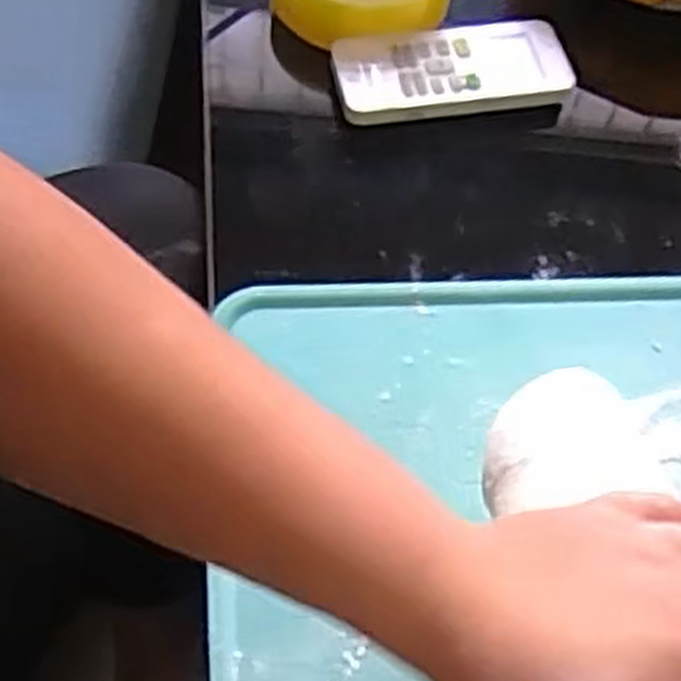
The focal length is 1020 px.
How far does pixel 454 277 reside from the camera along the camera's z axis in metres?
0.52

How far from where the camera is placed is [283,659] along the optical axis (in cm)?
42.9

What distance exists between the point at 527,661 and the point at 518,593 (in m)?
0.02

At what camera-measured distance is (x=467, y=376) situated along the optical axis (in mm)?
498

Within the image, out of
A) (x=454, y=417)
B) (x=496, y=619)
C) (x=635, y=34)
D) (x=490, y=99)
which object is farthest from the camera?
(x=635, y=34)

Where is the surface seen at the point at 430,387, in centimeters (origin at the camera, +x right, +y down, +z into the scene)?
(4.2, 2.1, 49.5)

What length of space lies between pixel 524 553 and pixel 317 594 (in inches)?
2.62

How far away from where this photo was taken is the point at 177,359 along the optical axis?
1.007 ft

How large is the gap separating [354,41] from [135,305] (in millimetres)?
318

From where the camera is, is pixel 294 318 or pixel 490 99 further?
pixel 490 99

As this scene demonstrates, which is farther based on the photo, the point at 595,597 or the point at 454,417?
the point at 454,417

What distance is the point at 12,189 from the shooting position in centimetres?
30.6

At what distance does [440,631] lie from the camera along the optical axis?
311 millimetres

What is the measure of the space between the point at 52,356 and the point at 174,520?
6.5 centimetres

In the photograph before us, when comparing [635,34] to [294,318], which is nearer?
[294,318]

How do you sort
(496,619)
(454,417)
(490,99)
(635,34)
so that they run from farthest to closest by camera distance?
(635,34)
(490,99)
(454,417)
(496,619)

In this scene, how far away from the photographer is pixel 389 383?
494 mm

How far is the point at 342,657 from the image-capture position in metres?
0.43

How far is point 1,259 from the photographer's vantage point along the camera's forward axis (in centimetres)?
29.6

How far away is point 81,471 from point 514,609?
13.8 cm

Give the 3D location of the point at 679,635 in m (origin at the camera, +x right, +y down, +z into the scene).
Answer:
(0.097, 0.083, 0.318)

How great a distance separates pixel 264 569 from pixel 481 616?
67 millimetres

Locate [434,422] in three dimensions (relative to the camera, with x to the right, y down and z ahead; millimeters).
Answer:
(43, 37, 486)
